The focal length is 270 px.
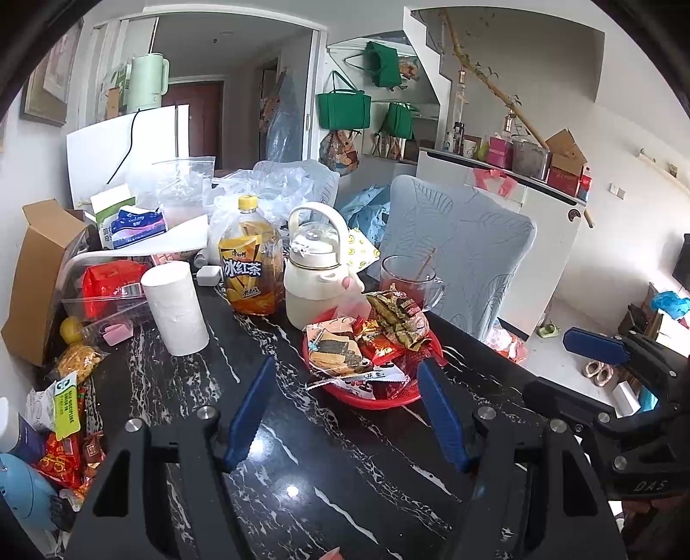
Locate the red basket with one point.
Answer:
(390, 398)

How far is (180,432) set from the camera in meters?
0.06

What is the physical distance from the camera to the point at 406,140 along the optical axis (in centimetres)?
243.8

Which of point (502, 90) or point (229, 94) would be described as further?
point (229, 94)

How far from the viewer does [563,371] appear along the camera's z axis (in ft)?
4.15

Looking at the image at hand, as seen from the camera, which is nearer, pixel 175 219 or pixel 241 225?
pixel 241 225

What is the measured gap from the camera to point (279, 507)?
0.636 ft

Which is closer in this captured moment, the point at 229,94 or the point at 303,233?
the point at 303,233

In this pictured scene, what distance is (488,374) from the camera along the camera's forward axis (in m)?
0.36

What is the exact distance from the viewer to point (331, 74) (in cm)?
155.2

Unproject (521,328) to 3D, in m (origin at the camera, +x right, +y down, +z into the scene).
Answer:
(1.214, 0.247, 1.510)

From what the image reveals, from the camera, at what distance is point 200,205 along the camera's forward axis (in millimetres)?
600

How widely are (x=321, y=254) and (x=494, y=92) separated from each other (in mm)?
2062

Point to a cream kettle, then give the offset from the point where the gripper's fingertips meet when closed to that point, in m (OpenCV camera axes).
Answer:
(317, 267), offset (-0.035, -0.067, 0.218)

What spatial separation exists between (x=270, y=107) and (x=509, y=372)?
2509mm

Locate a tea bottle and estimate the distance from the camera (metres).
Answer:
(250, 262), 0.380 metres

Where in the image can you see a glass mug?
(410,280)

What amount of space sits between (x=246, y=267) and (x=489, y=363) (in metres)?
0.42

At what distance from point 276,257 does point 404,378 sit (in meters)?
0.26

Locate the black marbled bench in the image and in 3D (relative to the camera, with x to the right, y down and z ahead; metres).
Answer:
[301,465], at (-0.045, 0.187, 0.239)

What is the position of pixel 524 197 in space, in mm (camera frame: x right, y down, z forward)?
(1046, -545, 1206)

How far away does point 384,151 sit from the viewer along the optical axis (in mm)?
2281
